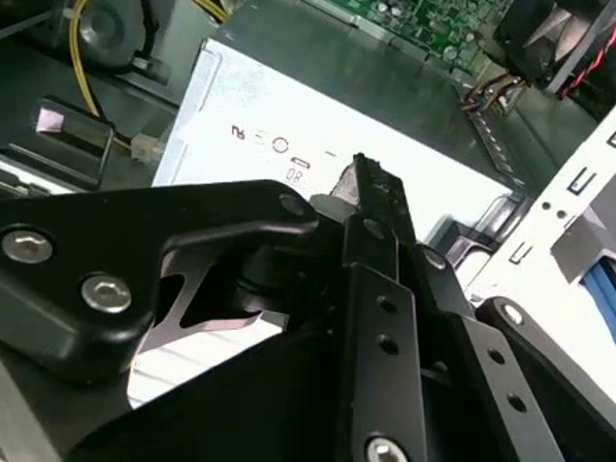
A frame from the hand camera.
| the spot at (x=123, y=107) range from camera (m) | 0.33 |
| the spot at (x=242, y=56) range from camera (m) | 0.20 |
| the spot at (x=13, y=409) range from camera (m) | 0.07 |
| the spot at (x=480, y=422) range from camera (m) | 0.08 |
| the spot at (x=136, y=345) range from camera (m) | 0.08 |
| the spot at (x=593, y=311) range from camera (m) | 0.45 |
